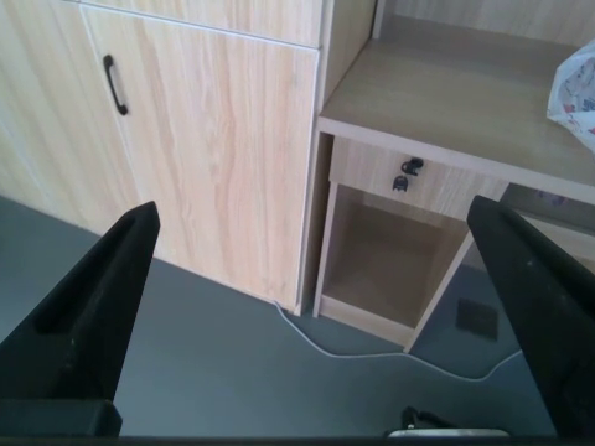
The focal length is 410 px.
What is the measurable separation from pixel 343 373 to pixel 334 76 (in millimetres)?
758

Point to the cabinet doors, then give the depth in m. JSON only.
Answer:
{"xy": [213, 136], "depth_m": 0.793}

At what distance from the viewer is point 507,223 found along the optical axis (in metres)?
0.117

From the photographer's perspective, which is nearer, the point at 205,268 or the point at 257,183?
the point at 257,183

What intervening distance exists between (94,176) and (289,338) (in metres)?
0.679

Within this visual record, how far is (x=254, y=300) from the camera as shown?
3.936ft

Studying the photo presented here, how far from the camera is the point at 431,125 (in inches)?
27.27

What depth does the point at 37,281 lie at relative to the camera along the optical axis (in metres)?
1.170

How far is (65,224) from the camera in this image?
1305 mm

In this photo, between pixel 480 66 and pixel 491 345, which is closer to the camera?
pixel 480 66

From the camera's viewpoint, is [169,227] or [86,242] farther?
[86,242]

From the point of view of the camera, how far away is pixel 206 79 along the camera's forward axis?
0.712m

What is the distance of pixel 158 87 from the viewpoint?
756 millimetres

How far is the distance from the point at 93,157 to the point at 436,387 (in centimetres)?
105.1

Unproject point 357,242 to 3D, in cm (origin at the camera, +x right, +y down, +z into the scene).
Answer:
(17.4, 5.9, 121.6)

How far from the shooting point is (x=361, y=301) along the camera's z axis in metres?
1.098

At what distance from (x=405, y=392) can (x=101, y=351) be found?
3.645 ft

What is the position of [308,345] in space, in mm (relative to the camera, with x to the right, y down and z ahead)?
(27, 340, 1126)
